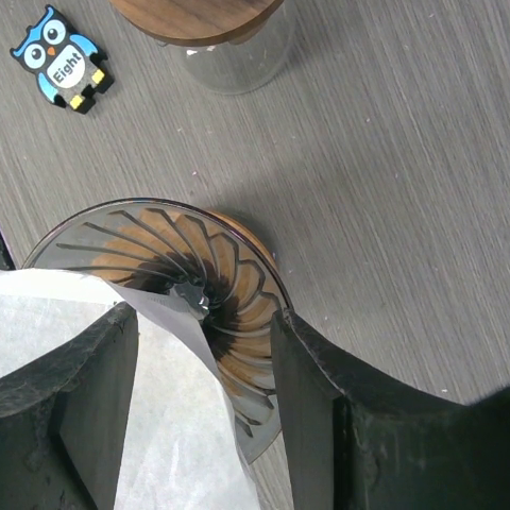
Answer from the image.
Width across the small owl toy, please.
0.067 m.

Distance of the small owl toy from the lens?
0.339 m.

